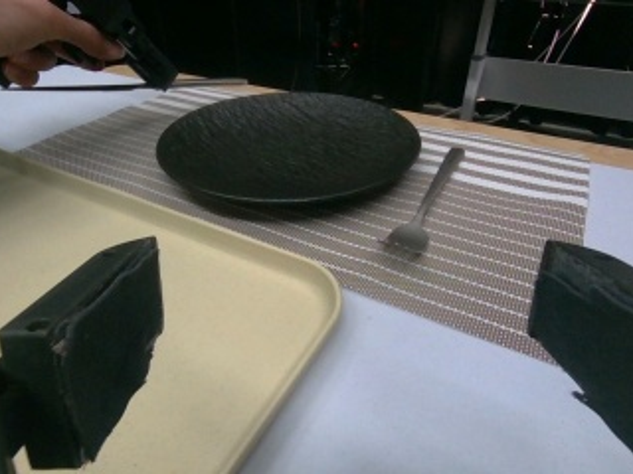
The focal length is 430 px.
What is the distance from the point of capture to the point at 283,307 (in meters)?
0.220

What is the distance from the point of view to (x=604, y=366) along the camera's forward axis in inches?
2.80

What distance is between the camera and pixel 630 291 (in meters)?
0.067

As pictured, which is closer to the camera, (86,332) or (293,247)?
(86,332)

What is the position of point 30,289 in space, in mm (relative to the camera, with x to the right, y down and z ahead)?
(-157, 29, 230)

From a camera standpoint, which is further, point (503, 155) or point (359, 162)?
point (503, 155)

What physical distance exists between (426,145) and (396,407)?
0.265 m

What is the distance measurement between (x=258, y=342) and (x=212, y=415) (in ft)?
0.132

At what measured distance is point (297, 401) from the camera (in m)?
0.180

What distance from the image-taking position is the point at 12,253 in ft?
0.836

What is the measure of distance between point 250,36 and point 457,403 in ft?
5.014

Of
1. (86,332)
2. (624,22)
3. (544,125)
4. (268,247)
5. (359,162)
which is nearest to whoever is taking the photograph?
(86,332)

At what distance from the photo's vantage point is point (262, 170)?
32.8 cm

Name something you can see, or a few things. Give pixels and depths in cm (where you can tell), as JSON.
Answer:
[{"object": "utensil", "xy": [180, 85]}, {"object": "fork", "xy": [428, 202], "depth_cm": 30.4}, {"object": "plate", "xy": [289, 149], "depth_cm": 35.8}]

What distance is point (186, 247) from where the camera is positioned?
260 millimetres

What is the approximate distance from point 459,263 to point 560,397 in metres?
0.089

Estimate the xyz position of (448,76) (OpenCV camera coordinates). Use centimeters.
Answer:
(56.1, -68.9, 184.9)

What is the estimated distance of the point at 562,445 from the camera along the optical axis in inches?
6.52
